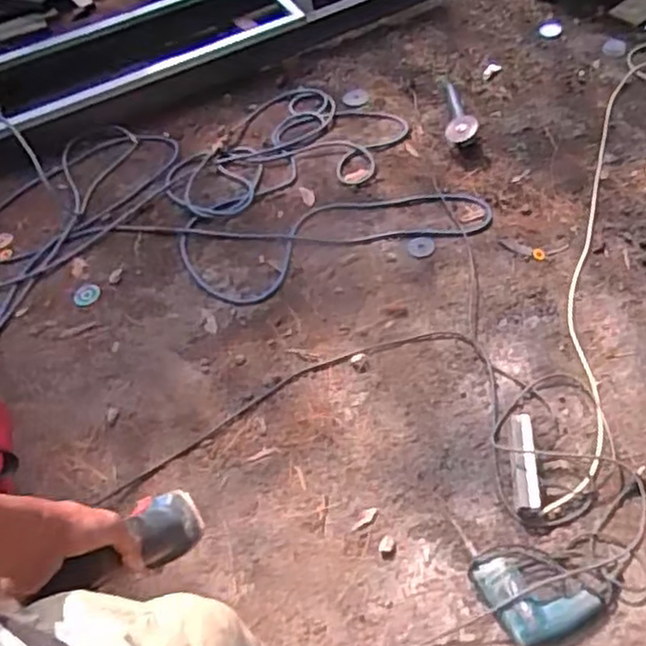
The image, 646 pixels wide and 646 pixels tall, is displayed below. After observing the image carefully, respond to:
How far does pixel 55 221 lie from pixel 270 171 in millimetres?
606

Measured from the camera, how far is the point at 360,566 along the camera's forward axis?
136.6 cm

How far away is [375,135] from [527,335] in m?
0.819

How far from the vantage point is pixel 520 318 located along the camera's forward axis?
1589 mm

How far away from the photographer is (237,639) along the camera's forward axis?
679 mm

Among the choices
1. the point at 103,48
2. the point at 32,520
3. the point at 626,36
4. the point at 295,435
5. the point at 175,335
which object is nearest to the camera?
the point at 32,520

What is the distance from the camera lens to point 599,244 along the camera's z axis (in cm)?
166.2

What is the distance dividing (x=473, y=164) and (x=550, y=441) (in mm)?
858

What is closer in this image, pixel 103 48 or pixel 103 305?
pixel 103 305

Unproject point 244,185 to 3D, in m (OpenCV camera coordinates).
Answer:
(-0.222, -0.401, 1.993)

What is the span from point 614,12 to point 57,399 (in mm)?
2109

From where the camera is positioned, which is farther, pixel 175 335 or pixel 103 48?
pixel 103 48

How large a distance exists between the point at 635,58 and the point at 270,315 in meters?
1.437

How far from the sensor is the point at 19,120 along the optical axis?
2.147 metres

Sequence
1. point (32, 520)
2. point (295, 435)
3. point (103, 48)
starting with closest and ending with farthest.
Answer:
point (32, 520), point (295, 435), point (103, 48)

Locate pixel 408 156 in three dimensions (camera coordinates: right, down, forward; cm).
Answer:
(25.0, -49.2, 196.5)

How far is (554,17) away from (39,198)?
70.32 inches

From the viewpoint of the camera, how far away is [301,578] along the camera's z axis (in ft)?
4.477

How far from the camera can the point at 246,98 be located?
2.258m

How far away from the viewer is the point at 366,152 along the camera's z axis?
198.5cm

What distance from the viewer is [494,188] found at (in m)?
1.833

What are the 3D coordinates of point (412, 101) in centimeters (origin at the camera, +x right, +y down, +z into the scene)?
(28.6, -71.4, 212.1)

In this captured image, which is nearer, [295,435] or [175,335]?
[295,435]
